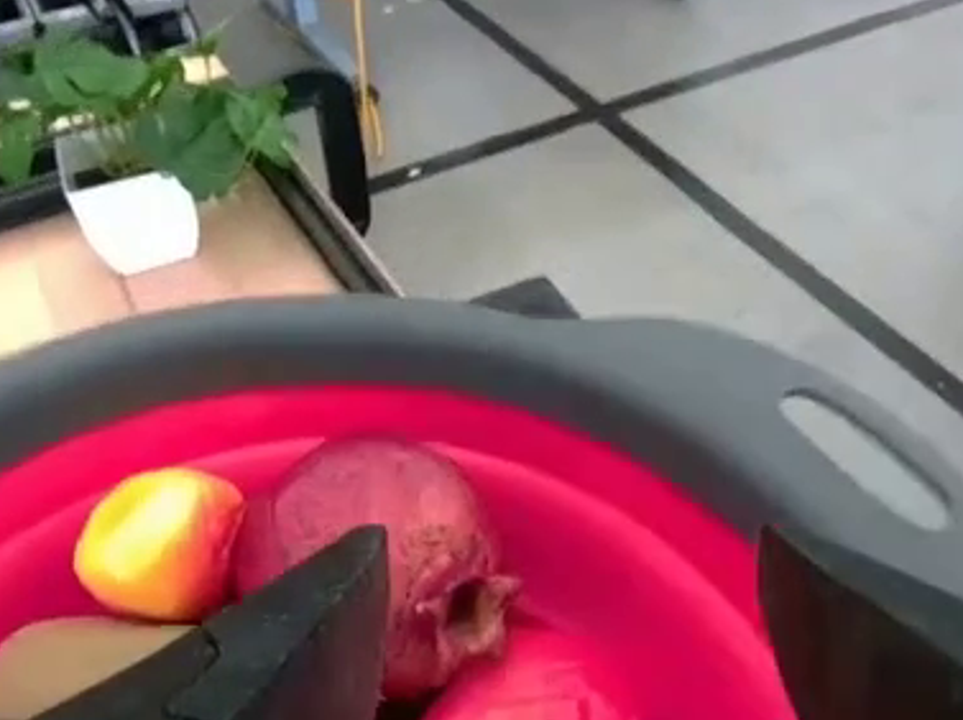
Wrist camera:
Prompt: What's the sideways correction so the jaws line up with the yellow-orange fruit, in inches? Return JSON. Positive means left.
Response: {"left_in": 2.7}

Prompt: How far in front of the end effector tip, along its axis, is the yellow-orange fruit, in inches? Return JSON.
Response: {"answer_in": 1.3}

